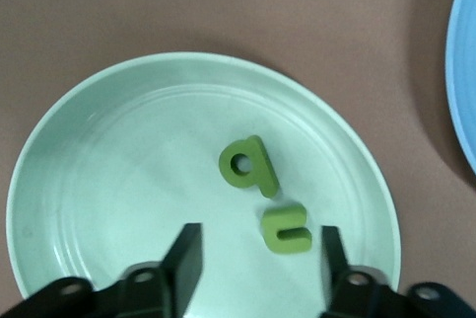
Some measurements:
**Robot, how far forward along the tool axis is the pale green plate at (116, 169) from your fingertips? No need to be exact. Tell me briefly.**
The pale green plate: 4 cm.

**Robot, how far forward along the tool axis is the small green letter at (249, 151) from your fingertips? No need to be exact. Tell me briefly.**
The small green letter at (249, 151): 3 cm.

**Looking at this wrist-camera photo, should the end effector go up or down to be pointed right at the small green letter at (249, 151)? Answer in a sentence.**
Shift up.

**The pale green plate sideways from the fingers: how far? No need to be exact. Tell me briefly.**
8 cm left, approximately.

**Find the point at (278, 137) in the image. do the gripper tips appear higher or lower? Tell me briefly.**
In the image, the gripper tips appear lower than the point at (278, 137).

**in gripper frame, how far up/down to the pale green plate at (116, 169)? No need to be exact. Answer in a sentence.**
It's 3 cm up.

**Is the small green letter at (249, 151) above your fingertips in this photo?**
Yes.

